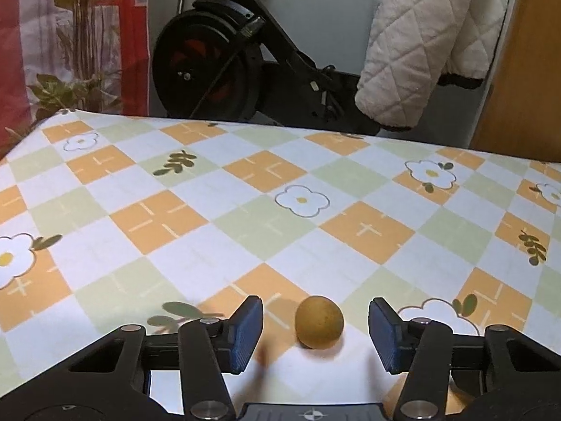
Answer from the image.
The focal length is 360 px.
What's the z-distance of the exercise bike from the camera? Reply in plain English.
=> The depth is 104.9 centimeters.
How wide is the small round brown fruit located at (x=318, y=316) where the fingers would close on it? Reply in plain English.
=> Around 2.5 centimeters, I'd say.
